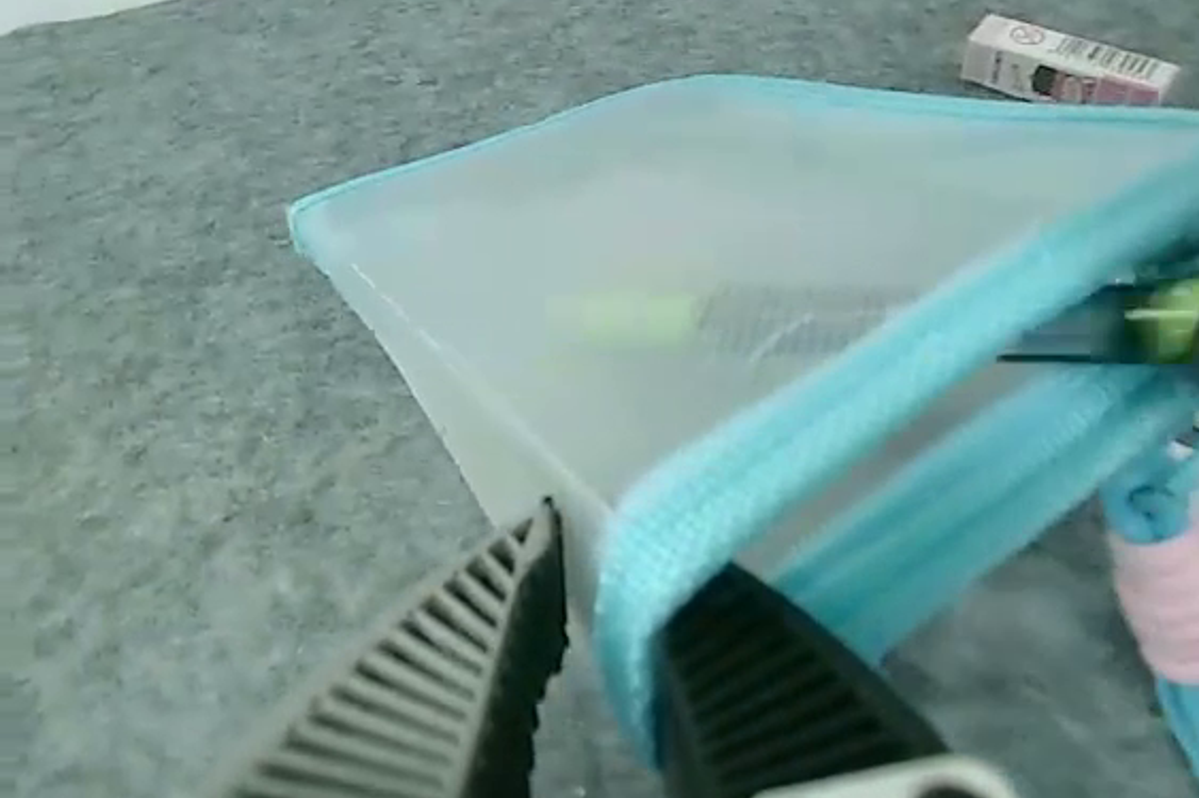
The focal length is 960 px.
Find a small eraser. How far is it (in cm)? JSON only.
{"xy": [1014, 56], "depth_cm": 30.9}
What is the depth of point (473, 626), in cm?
10.1
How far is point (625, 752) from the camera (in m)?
0.19
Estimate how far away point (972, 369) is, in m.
0.12
